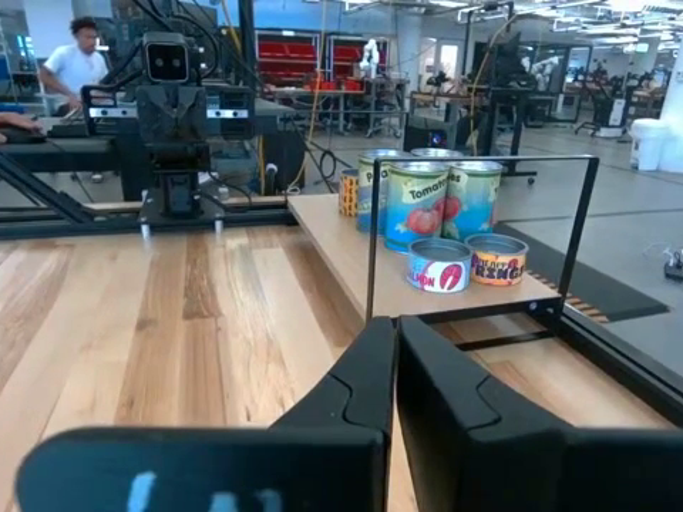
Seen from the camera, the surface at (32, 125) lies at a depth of 104.1cm.
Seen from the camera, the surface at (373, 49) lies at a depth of 392.1cm.
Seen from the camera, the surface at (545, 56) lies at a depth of 418.9cm.
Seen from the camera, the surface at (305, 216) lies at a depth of 65.8cm.
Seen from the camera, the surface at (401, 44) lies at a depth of 410.0cm.
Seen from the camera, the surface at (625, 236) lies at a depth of 309.1cm.
